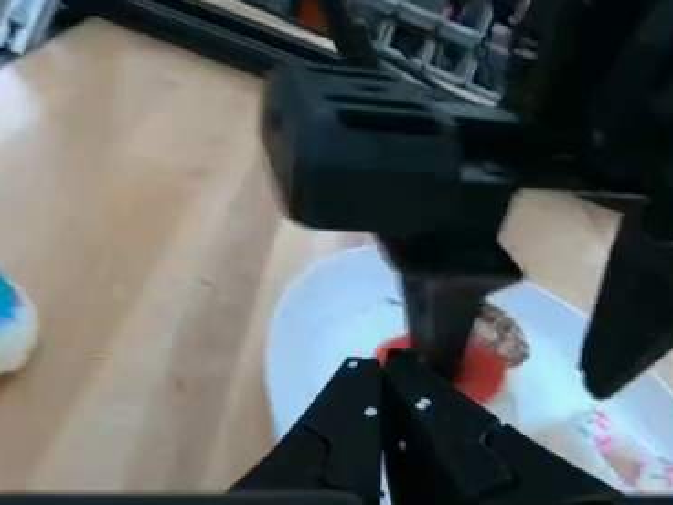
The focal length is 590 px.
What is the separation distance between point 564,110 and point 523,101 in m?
0.012

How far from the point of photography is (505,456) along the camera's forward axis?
0.217 feet

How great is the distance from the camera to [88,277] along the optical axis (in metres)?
0.231

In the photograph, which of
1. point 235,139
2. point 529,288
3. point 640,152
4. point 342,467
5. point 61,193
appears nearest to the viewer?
point 342,467

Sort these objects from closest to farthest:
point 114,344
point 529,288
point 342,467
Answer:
point 342,467, point 114,344, point 529,288

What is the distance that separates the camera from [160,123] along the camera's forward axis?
0.356 meters

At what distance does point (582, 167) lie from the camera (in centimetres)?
13.6

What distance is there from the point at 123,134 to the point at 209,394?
18.5 centimetres

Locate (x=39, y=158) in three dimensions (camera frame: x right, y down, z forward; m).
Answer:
(-0.143, -0.045, 0.282)

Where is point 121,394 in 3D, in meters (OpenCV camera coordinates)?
(-0.071, 0.047, 0.192)

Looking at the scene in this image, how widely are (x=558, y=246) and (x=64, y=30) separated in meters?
0.380

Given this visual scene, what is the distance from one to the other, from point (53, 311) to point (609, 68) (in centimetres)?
18.9

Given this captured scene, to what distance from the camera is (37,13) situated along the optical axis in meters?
0.376

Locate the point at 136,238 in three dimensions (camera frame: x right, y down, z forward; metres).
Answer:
(-0.089, -0.006, 0.260)

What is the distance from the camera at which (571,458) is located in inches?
8.60

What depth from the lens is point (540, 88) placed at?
13.6 cm

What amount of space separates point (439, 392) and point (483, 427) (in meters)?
0.012

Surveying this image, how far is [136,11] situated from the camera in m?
0.460

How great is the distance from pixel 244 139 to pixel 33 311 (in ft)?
0.693

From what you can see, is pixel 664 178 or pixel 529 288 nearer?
pixel 664 178

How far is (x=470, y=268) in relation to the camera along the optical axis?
0.130 meters

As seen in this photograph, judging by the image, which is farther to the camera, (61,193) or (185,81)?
(185,81)

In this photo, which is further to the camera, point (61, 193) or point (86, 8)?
point (86, 8)
